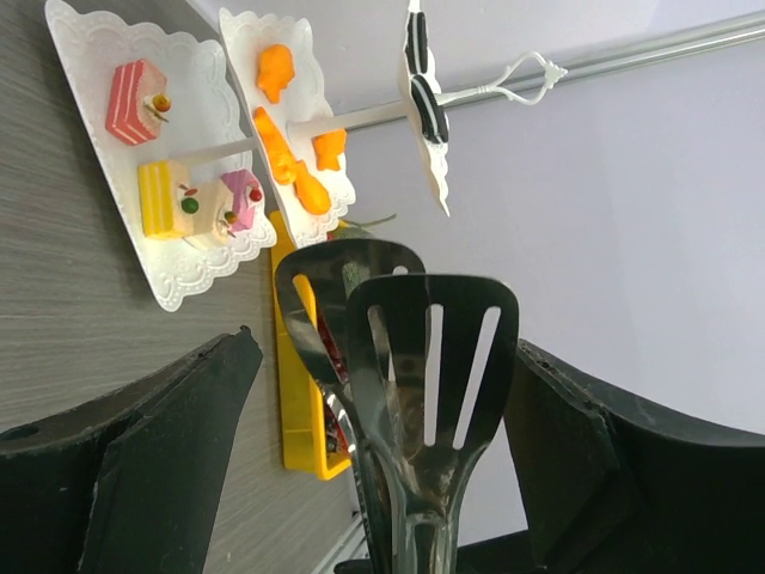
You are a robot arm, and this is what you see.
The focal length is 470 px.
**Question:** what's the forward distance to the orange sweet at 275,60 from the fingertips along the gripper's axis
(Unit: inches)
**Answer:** 12.6 in

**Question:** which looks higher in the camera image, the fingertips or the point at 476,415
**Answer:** the fingertips

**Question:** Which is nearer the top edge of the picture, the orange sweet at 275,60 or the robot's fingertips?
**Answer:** the orange sweet at 275,60

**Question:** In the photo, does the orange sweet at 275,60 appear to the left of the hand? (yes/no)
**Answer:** yes

